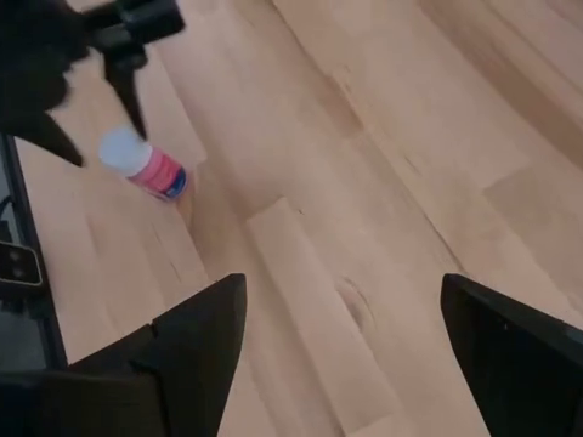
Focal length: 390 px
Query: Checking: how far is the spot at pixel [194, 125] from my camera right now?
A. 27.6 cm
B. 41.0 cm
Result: B
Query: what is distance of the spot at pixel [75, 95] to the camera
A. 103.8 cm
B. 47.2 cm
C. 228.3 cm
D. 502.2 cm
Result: B
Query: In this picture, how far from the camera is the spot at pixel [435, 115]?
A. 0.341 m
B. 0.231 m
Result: A
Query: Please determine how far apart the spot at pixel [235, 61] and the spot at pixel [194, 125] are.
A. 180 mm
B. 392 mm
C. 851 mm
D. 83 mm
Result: D
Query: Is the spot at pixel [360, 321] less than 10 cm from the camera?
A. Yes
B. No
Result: B
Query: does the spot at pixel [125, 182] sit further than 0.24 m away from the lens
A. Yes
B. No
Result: A
